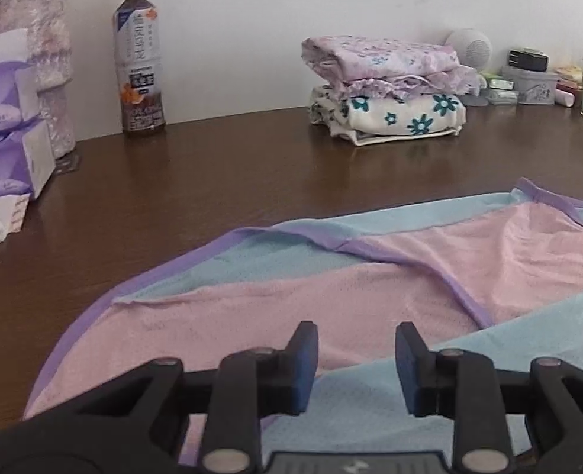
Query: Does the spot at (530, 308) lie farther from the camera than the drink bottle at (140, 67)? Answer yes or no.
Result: no
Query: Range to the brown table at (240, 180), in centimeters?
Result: approx. 41.5 cm
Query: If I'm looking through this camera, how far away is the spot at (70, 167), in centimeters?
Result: approx. 47.6 cm
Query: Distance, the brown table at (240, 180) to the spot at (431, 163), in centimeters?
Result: approx. 19.5 cm
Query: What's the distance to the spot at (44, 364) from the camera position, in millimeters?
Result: approx. 209 mm
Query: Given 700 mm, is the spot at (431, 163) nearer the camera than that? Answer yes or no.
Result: yes
